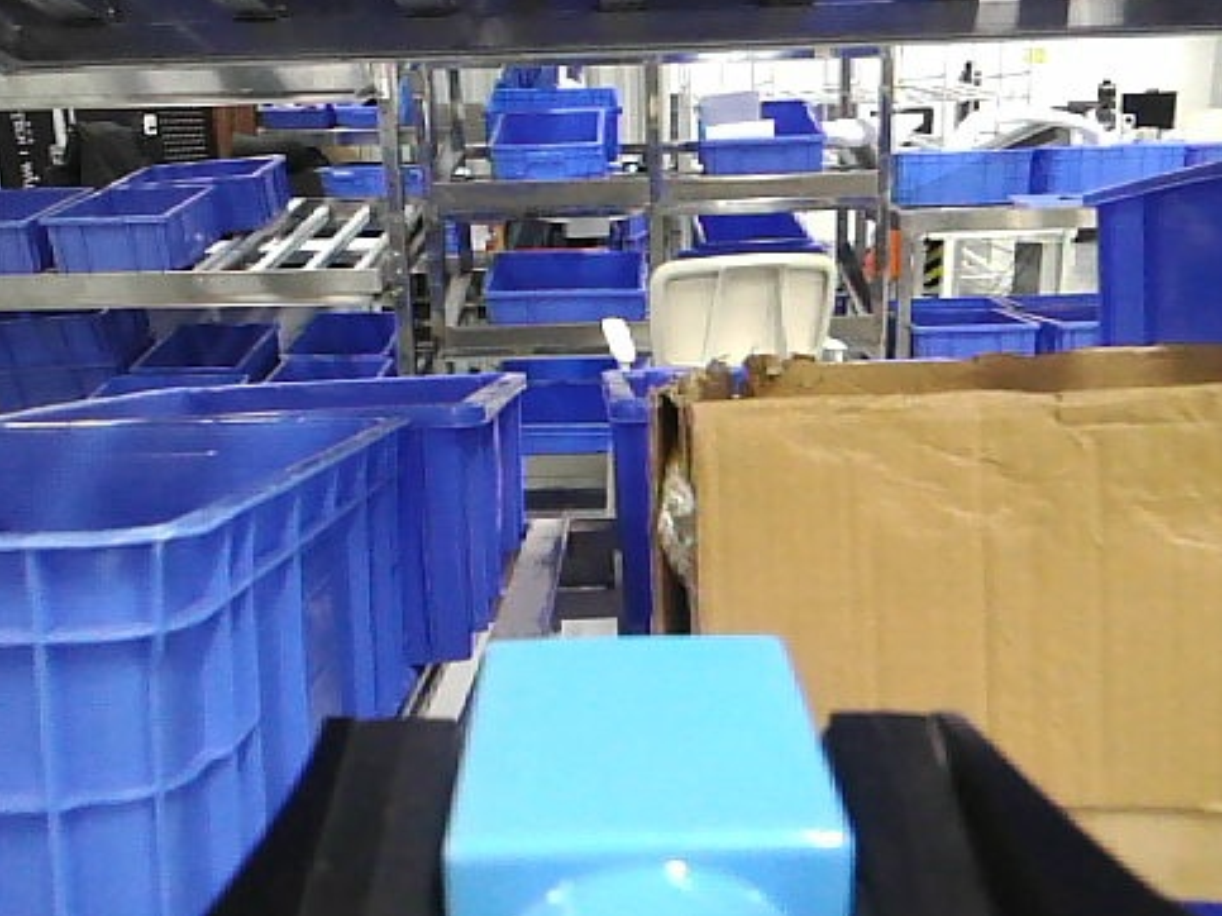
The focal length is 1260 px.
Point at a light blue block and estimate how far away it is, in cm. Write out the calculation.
Pixel: (651, 838)
Endpoints: (446, 876), (851, 876)
Size in pixels = 851 - 446 = 405 px
Physical size ≈ 2.8 cm
Distance = focal length * physical size / size in pixels = 1260 * 2.8 / 405 = 8.7 cm
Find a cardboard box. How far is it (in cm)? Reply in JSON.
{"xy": [1157, 560], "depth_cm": 42.1}
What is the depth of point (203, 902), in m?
0.40
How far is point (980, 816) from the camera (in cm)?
9.6
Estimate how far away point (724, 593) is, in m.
0.46
